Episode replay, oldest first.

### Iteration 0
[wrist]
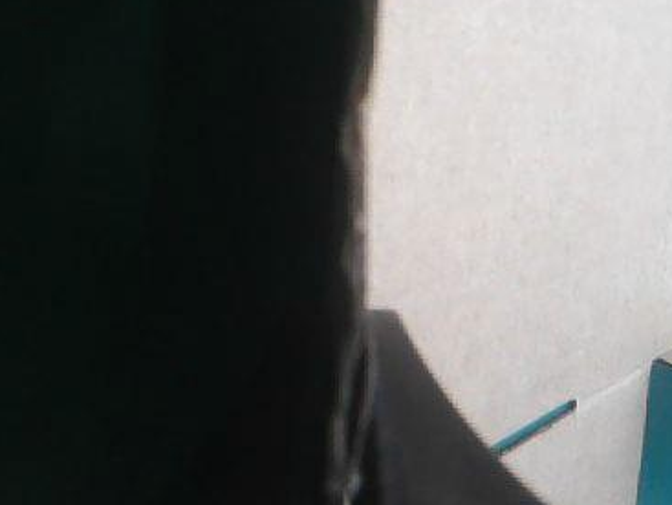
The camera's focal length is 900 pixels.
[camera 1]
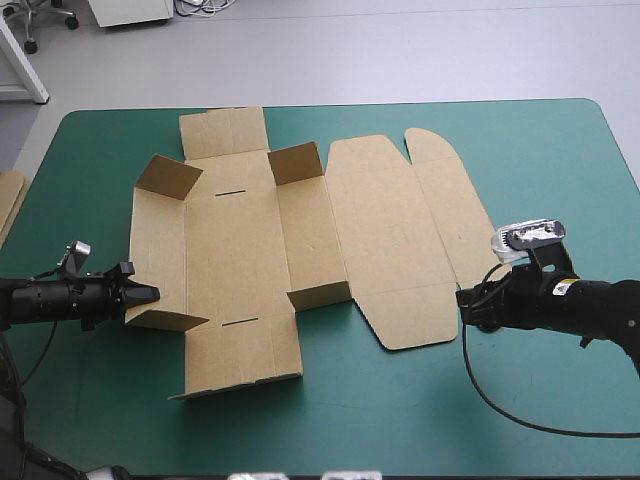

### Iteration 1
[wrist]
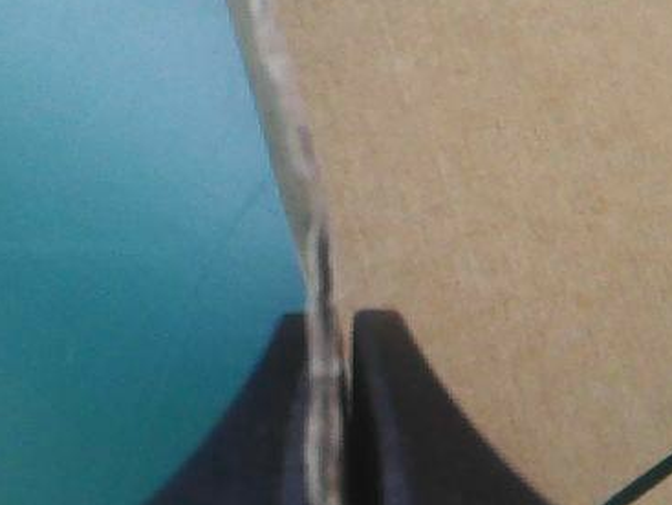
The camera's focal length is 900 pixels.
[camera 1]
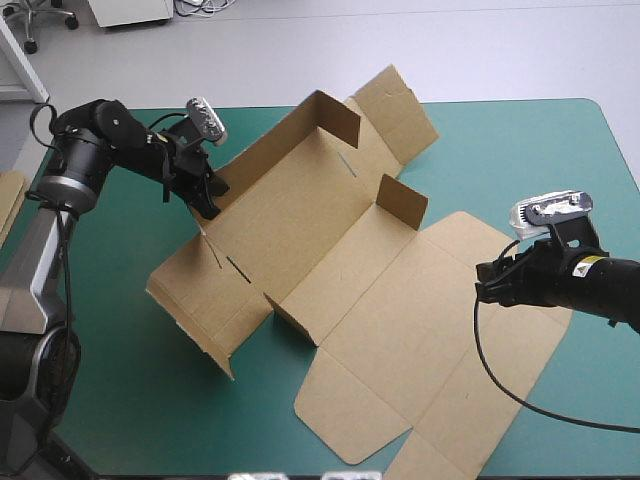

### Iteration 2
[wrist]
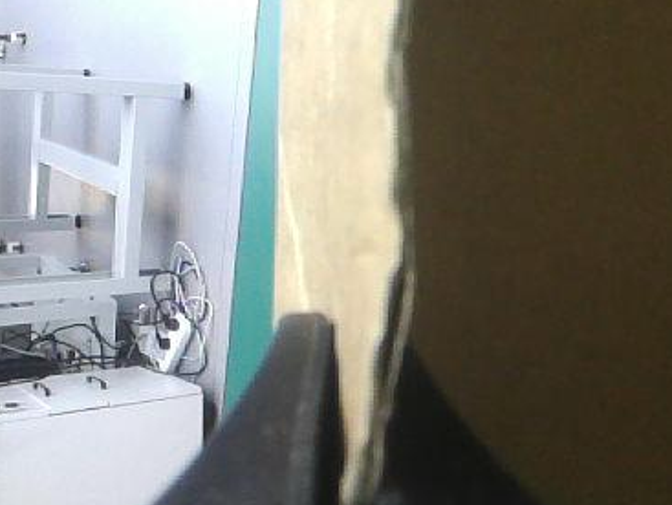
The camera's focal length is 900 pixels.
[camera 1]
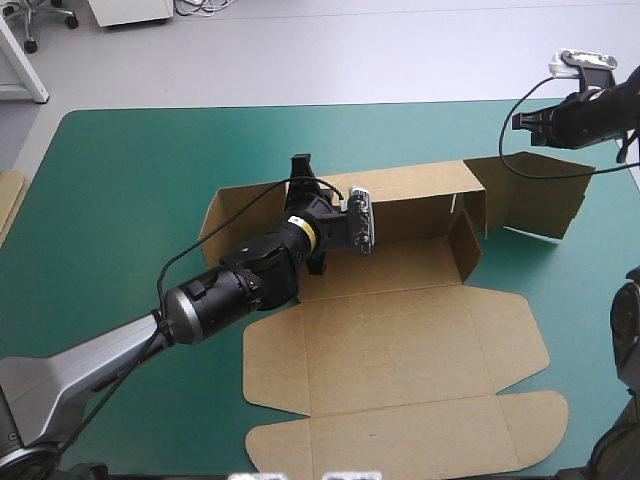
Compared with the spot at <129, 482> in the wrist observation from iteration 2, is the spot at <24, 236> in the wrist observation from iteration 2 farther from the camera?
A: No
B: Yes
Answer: B
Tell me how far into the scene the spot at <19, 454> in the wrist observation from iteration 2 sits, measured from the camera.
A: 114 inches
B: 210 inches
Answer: A
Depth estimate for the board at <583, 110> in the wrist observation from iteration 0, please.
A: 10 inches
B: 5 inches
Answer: A
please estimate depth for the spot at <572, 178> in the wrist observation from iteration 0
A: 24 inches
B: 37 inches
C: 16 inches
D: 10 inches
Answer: D
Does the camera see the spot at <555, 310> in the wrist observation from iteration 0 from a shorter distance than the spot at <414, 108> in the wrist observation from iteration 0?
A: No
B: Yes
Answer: A
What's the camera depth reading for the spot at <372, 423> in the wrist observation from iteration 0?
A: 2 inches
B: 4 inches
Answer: B
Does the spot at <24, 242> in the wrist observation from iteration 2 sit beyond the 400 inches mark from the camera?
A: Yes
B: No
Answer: B
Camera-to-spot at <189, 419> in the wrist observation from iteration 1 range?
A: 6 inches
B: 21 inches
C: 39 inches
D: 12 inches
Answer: D
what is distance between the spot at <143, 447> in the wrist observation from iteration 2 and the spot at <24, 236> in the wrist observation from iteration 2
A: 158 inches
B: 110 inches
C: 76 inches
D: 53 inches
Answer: C
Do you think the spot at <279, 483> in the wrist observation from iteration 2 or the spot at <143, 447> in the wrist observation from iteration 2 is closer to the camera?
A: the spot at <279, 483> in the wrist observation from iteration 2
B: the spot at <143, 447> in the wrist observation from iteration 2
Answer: A
